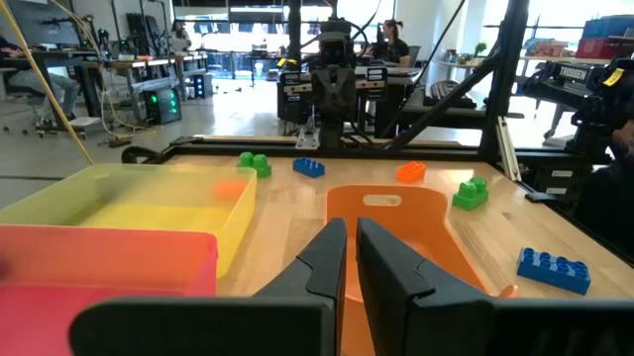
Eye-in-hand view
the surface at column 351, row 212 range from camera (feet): 1.3
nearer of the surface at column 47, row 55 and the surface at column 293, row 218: surface at column 293, row 218
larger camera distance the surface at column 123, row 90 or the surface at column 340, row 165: surface at column 123, row 90
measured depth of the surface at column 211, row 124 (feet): 14.4
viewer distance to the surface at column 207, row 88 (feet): 17.8
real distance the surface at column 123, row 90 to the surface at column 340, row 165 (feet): 16.7
